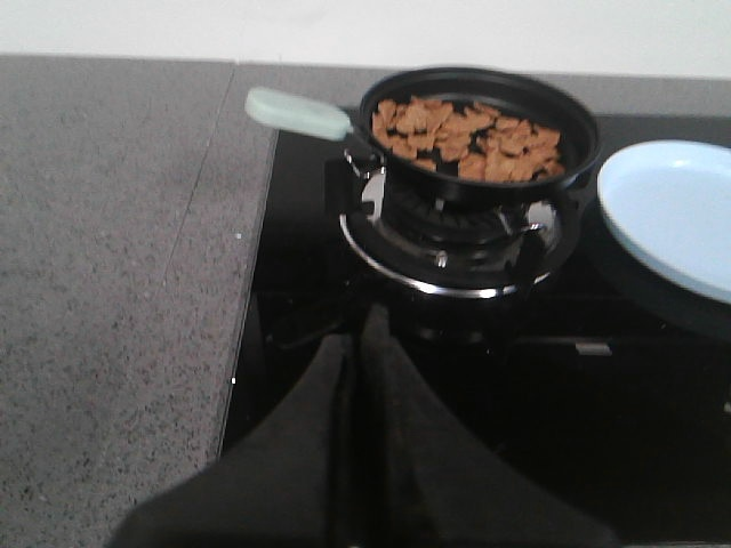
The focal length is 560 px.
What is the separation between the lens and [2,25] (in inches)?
24.05

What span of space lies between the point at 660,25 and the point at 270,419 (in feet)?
2.29

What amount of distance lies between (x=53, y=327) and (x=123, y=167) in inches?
6.91

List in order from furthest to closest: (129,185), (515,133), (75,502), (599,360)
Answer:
(129,185), (515,133), (599,360), (75,502)

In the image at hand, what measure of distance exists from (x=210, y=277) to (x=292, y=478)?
1.118 ft

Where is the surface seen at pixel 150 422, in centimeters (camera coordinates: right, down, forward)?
(-11.9, 9.6, 30.9)

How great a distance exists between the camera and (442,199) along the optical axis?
34.9cm

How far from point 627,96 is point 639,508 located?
1.568 feet

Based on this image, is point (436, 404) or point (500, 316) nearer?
point (436, 404)

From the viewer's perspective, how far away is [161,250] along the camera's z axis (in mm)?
409

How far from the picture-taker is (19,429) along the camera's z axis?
304 mm

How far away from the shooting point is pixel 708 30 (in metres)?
0.64

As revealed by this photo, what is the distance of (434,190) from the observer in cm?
34.6

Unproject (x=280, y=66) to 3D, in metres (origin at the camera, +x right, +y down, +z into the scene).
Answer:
(-0.098, -0.207, 0.639)

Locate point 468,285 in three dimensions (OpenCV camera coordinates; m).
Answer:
(0.068, 0.025, 0.373)

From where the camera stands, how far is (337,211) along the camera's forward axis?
40.9cm

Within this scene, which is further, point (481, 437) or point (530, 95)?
point (530, 95)

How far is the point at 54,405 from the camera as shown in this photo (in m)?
0.32

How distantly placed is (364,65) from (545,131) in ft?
0.98

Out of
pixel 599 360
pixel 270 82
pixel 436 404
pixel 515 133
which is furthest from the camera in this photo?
pixel 270 82

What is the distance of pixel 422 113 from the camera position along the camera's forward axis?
42.2 centimetres

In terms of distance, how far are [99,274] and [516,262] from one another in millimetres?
284

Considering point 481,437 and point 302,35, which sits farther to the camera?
point 302,35
